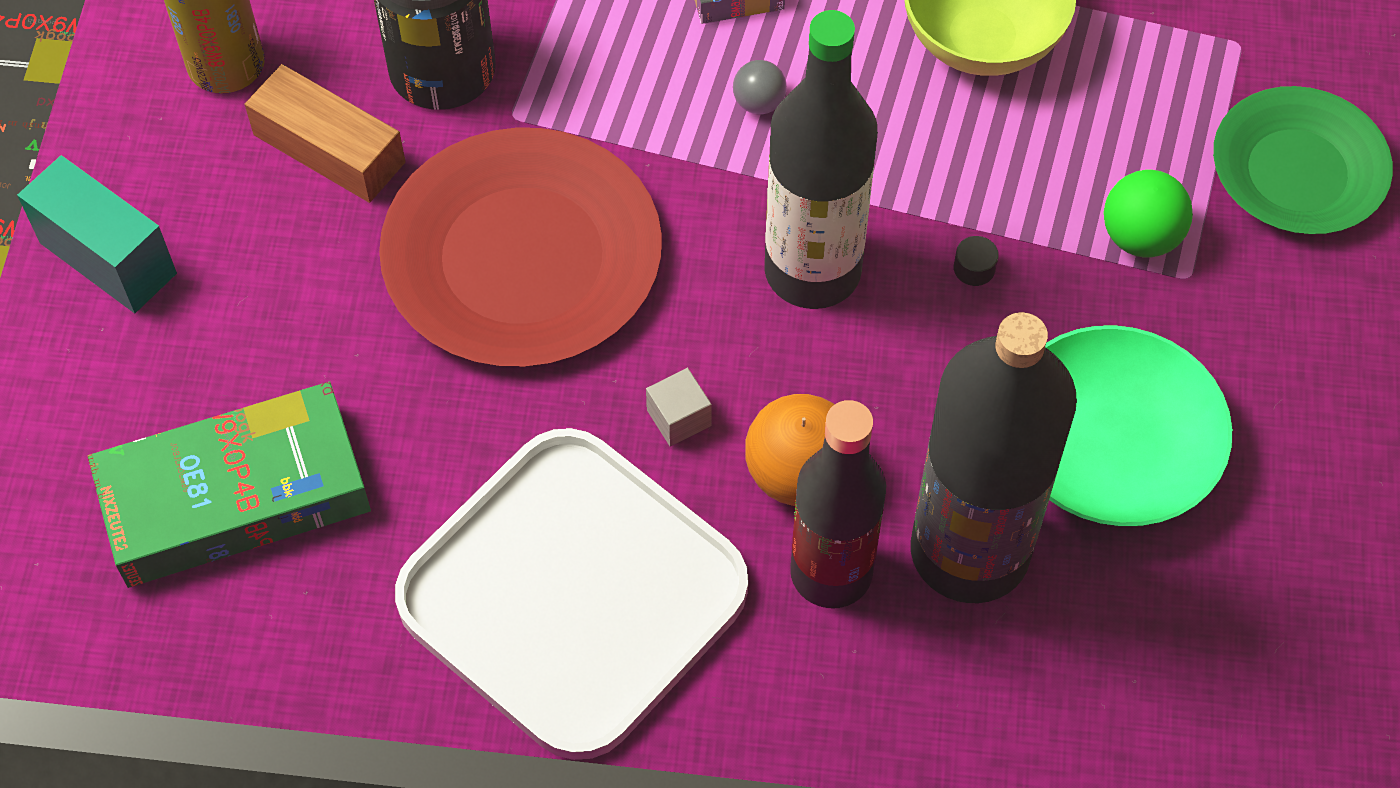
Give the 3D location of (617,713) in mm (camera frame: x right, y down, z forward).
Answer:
(-58, 224, 1611)

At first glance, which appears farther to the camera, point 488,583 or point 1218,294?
point 1218,294

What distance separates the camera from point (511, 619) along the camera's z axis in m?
1.645

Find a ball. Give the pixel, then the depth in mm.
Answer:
(1148,213), 1739 mm

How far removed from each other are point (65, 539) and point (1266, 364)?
35.68 inches

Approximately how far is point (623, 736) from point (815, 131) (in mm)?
440

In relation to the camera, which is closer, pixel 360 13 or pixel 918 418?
pixel 918 418

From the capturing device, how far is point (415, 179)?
180.6cm

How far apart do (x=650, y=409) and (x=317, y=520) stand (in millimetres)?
258

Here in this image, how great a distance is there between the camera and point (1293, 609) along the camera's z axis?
165.1 centimetres

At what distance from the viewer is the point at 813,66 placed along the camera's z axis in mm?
1548

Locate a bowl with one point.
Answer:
(1138, 428)

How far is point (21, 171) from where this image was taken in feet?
9.399

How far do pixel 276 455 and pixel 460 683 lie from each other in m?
0.215

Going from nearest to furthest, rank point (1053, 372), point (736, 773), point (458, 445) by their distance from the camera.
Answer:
point (1053, 372), point (736, 773), point (458, 445)

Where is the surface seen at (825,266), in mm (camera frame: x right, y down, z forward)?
(94, -95, 1718)

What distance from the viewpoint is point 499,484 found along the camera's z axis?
1.688 m

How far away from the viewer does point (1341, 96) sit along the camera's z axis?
1867mm

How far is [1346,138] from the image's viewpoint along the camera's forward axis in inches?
72.24
